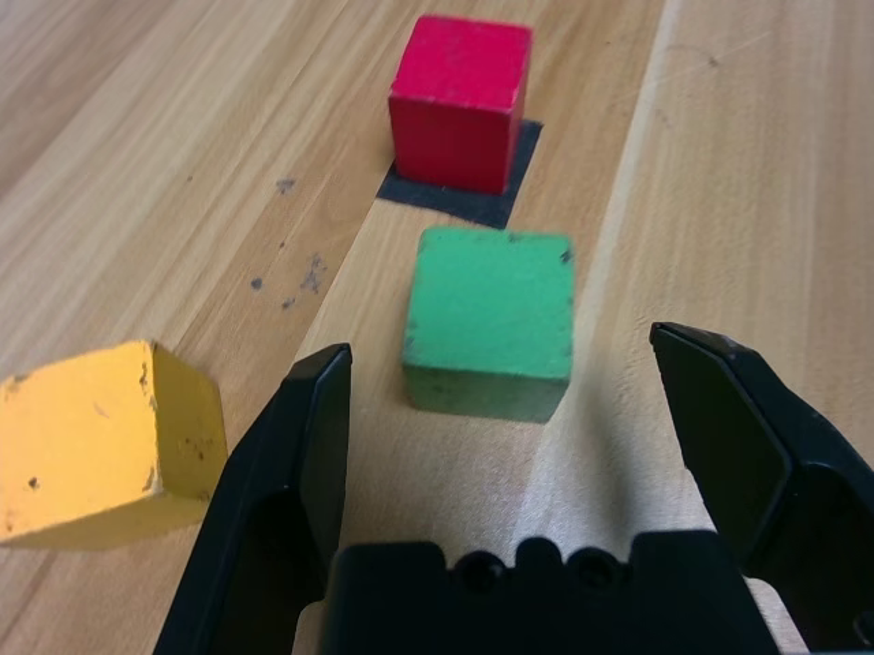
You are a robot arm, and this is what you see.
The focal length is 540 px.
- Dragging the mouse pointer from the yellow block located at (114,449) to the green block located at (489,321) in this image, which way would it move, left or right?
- right
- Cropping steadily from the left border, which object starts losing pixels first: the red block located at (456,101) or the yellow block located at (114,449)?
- the yellow block
